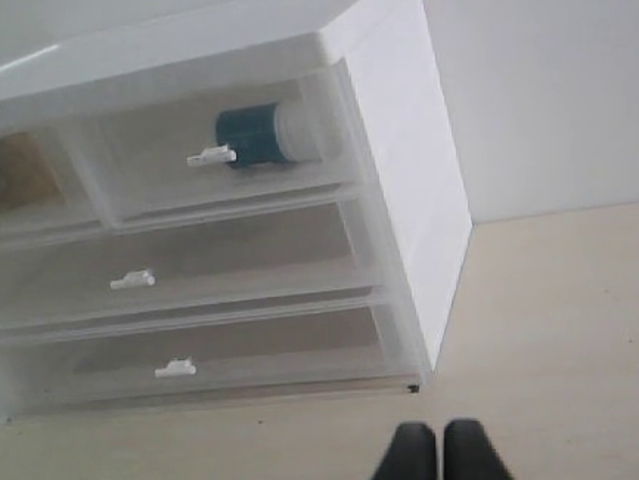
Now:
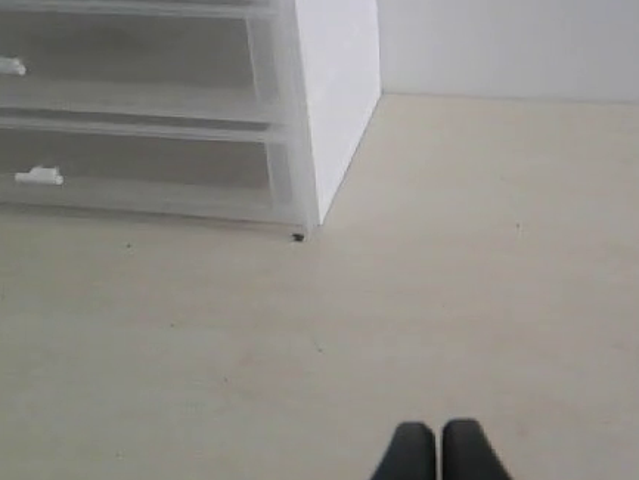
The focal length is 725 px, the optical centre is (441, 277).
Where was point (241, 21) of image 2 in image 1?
[332, 204]
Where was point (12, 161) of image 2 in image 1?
[151, 360]
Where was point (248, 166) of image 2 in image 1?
[357, 329]
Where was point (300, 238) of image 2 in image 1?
[415, 389]
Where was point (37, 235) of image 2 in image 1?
[179, 424]
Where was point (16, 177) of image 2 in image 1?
[156, 374]
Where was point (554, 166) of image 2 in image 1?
out of view
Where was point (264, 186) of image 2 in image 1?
[375, 345]
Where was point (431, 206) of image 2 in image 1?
[538, 333]
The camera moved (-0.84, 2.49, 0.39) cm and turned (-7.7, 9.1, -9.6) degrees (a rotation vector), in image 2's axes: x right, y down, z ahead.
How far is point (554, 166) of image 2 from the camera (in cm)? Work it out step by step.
In image 1: out of view, so can't triangulate
Depth by eye ≈ 57.3 cm
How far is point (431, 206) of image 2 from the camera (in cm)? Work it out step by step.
In image 1: (538, 333)
Lens distortion: small
With the camera's turn undone = (538, 333) rotated by (7.7, -9.1, 9.6) degrees = (420, 241)
Shift in y = 241 − 206 = 35 px
Pixels from centre = 241 − 277 = -36 px
Depth = (focal length × move down − pixels from centre × move ahead) / shift = (725 × 2.49 − (-36) × 0.39) / 35 = (1805.25 − (-14.04)) / 35 = 1819.29 / 35 = 52.0 cm
